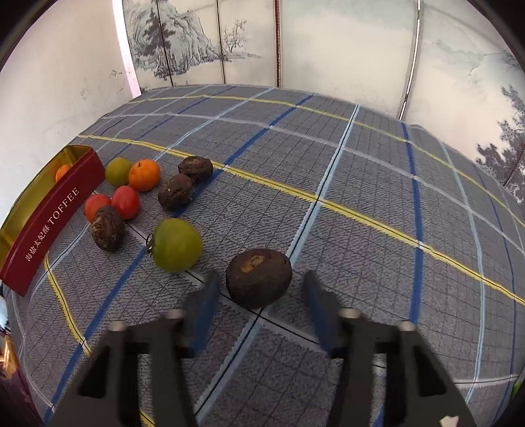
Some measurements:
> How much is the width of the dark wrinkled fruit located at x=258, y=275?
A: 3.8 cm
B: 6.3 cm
A
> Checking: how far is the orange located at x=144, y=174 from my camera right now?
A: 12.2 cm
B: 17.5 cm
B
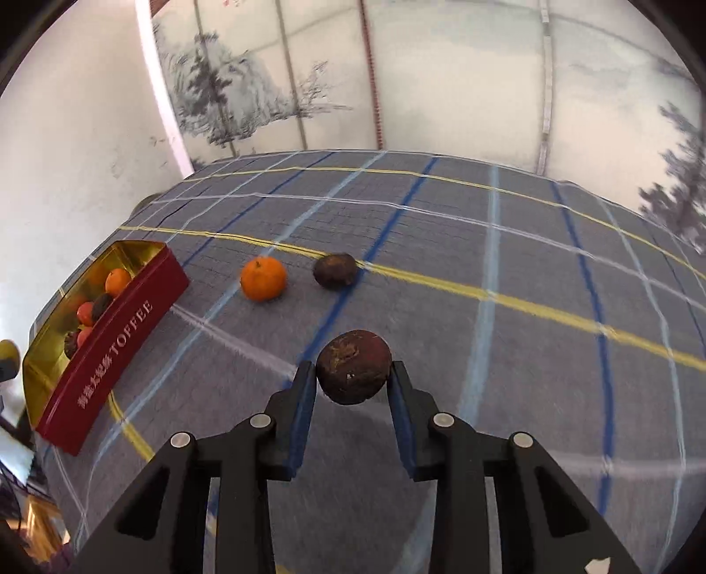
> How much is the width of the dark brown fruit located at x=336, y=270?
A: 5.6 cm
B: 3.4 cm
B
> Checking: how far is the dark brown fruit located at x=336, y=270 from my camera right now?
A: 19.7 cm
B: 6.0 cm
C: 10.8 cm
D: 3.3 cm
A
